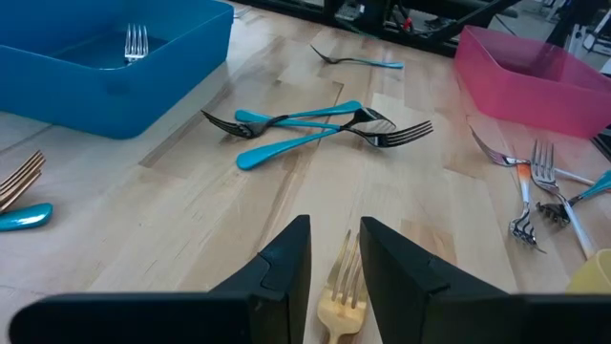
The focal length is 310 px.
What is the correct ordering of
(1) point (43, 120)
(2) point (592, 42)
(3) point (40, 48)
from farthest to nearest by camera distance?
(2) point (592, 42), (3) point (40, 48), (1) point (43, 120)

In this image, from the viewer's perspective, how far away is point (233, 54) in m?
0.457

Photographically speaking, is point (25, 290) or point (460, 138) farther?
point (460, 138)

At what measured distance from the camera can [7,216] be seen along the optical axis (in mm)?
191

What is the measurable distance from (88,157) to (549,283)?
1.224 ft

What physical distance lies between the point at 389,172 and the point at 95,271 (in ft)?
0.803

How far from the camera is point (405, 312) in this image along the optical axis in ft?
0.228

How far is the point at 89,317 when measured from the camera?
1.38 inches

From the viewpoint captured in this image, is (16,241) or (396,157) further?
(396,157)

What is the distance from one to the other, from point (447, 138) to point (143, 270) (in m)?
0.346

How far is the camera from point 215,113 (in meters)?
0.329

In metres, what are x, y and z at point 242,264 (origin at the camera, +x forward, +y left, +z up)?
(0.200, 0.042, -0.058)

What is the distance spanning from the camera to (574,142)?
43.2 cm

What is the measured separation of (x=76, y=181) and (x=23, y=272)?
0.076m

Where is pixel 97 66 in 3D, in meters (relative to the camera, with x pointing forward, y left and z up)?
(0.365, 0.251, 0.129)

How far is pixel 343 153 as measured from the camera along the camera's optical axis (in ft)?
1.027

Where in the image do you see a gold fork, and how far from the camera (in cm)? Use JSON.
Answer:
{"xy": [341, 292], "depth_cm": 19.6}

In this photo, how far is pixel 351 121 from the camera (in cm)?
34.8
